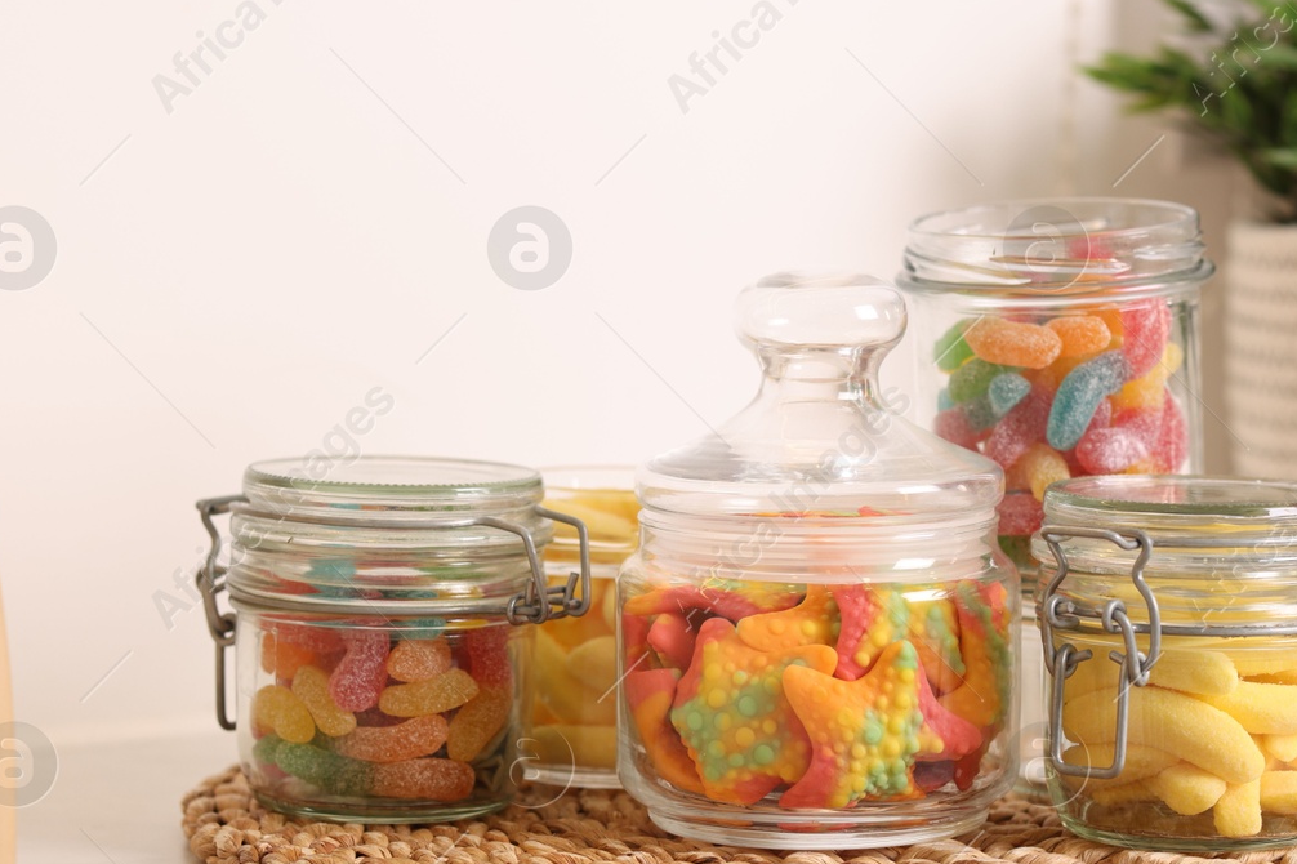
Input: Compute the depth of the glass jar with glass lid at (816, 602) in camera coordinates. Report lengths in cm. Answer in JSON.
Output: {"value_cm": 75.9}
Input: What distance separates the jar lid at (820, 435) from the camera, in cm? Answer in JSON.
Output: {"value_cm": 79.5}
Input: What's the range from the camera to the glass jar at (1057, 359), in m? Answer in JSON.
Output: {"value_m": 0.825}
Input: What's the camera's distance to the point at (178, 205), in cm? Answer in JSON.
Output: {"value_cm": 92.9}
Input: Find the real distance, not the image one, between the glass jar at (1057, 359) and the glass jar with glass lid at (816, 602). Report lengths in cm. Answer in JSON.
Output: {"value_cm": 11.5}
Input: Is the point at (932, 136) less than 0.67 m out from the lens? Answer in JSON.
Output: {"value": false}
